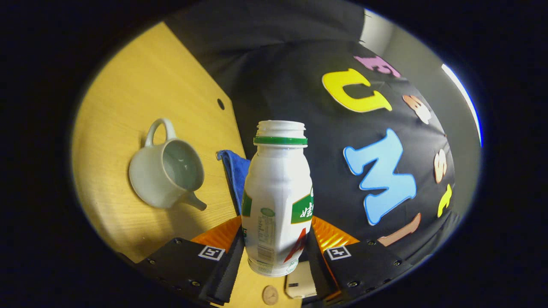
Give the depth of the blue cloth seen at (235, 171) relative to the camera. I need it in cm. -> 31.9 centimetres
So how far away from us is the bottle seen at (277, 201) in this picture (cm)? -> 8.2 centimetres
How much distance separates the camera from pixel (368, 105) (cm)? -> 46.4 centimetres
